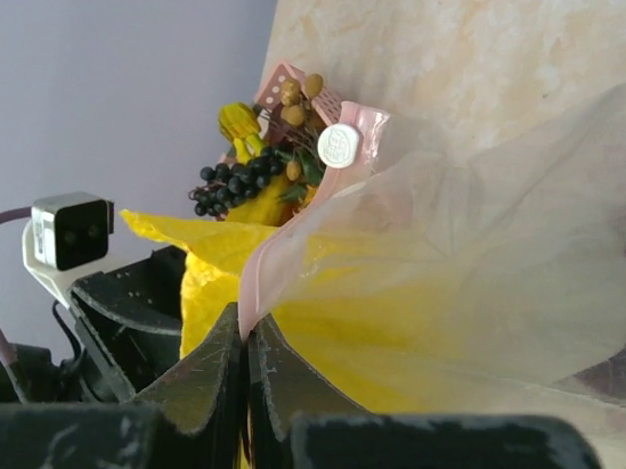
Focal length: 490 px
<question>I need to know which is nearer the camera, the surface at [22, 101] or the surface at [217, 93].</question>
<answer>Pretty sure it's the surface at [22, 101].</answer>
<question>what is distance between the surface at [585, 227] and the surface at [212, 346]
Measure in mm. No need to be exact.</question>
<answer>That's roughly 340 mm.</answer>
<question>Quick one: depth of the surface at [468, 50]? Measure in mm. No need to be exact.</question>
<answer>Estimated at 471 mm.</answer>
<question>Tell me the distance between the camera and the surface at [585, 227]. Measure in mm. No need to be exact.</question>
<answer>367 mm from the camera.</answer>
